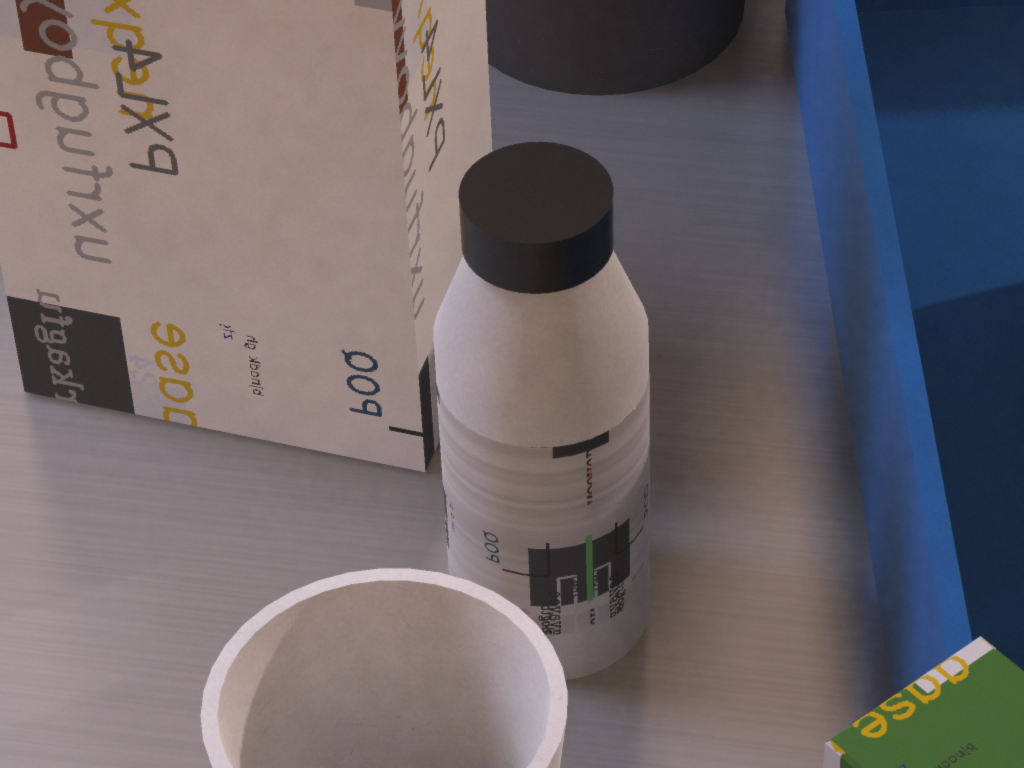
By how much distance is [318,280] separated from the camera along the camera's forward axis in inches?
28.36

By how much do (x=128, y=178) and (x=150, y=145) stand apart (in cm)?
1.2

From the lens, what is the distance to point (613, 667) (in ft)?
2.33

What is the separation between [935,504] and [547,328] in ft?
0.27

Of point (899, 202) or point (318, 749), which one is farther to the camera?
point (899, 202)

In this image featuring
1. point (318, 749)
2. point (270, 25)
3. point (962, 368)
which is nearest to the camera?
point (318, 749)

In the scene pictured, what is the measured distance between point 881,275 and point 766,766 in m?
0.10

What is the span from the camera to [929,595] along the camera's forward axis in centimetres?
63.4

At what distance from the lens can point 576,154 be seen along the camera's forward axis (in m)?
0.65

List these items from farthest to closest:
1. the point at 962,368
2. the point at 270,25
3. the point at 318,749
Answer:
1. the point at 962,368
2. the point at 270,25
3. the point at 318,749

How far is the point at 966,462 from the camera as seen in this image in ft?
2.45

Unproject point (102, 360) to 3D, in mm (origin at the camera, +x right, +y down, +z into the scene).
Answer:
(-94, -5, 760)

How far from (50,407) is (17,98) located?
92 millimetres

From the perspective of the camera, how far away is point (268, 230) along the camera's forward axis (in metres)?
0.71

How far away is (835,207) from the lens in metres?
0.77

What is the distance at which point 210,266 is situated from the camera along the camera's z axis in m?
0.73

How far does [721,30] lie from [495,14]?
59 mm

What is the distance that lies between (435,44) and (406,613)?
139 millimetres

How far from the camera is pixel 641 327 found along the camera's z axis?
66.1cm

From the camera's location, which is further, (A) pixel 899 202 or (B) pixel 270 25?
(A) pixel 899 202

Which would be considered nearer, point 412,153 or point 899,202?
point 412,153

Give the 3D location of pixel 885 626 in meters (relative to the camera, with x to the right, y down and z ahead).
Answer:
(0.080, 0.052, 0.710)

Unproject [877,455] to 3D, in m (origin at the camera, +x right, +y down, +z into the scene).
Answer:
(0.078, 0.015, 0.709)
